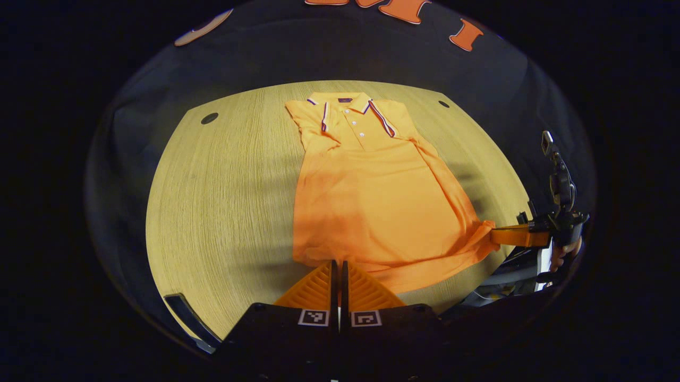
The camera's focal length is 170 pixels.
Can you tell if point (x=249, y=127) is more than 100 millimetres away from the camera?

Yes

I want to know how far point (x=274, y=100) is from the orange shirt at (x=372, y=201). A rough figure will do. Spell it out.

Four hundred twenty-five millimetres

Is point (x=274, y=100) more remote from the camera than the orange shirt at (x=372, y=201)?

Yes

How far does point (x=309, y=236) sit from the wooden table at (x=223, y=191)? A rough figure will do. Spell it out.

One hundred seventy-six millimetres

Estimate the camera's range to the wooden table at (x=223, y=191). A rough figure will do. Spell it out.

Two hundred forty-six millimetres

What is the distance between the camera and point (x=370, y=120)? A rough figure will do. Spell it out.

Three hundred eighty millimetres

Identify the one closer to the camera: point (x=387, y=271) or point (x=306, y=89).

Point (x=387, y=271)

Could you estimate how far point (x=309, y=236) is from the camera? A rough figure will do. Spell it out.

Two hundred twenty-five millimetres

